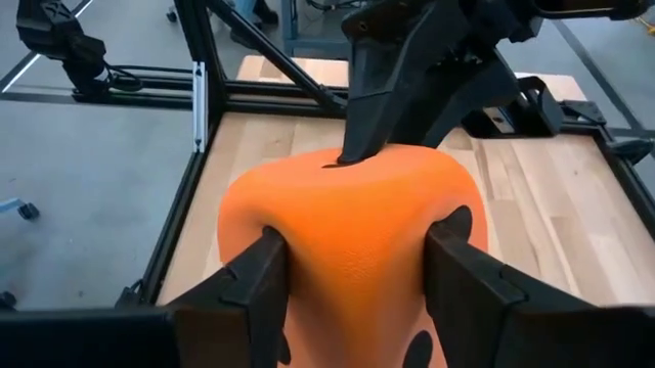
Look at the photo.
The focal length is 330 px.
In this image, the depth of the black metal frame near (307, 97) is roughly 63 cm.
